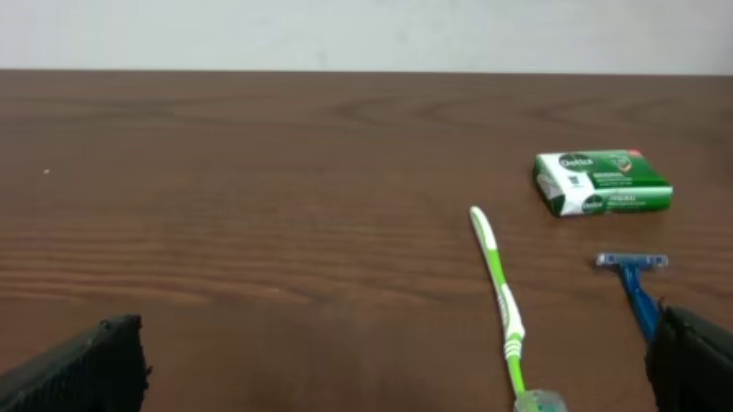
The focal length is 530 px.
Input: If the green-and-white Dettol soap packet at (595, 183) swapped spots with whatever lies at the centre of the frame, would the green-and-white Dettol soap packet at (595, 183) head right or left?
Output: left
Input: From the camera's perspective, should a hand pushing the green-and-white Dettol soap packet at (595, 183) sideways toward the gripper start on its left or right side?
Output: right
